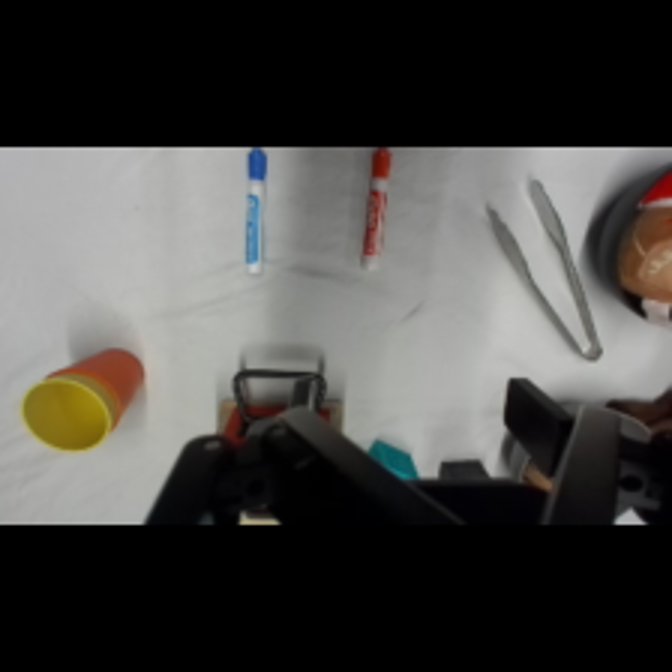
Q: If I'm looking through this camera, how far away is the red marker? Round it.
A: About 39 centimeters.
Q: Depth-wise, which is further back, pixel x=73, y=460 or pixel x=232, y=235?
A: Pixel x=73, y=460.
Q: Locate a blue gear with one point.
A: Blue gear not found.
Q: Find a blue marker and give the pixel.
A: x=253, y=211
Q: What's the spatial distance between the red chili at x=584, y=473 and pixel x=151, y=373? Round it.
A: Not in this picture.
